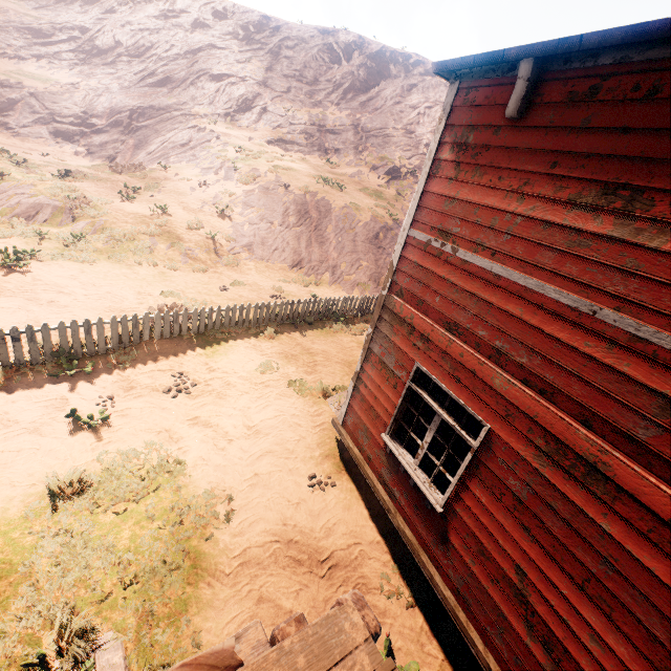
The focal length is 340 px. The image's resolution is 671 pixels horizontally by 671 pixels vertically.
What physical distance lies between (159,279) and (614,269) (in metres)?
13.4

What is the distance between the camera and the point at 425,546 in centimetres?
488

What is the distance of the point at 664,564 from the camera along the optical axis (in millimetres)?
2670

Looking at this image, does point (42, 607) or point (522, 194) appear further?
point (42, 607)

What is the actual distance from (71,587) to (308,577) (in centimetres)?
308

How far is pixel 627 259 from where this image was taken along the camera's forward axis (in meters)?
2.89

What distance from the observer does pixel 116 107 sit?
3108 cm

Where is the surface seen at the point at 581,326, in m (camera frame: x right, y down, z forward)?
(2.34, -0.08, 3.20)

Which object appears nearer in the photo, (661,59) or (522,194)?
(661,59)

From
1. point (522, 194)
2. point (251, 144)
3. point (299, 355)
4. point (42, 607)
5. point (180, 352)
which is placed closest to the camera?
point (522, 194)

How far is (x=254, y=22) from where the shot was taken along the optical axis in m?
42.3

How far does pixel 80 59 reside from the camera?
36.8 metres

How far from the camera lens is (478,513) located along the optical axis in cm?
412

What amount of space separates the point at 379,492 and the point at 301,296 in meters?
10.7

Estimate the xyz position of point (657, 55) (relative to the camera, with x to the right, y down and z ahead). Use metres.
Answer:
(2.61, -2.27, 2.71)

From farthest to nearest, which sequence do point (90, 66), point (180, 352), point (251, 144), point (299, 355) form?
point (90, 66) > point (251, 144) > point (299, 355) > point (180, 352)

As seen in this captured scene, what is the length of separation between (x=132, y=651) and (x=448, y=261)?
6118 mm

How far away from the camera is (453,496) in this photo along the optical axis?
4.46 metres

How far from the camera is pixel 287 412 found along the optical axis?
7.91 m

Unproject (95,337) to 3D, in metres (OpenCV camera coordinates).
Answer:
(-6.16, 0.04, 8.63)

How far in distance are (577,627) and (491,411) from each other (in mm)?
2083

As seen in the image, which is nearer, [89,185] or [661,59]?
[661,59]

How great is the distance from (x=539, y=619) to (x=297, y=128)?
35.9 meters
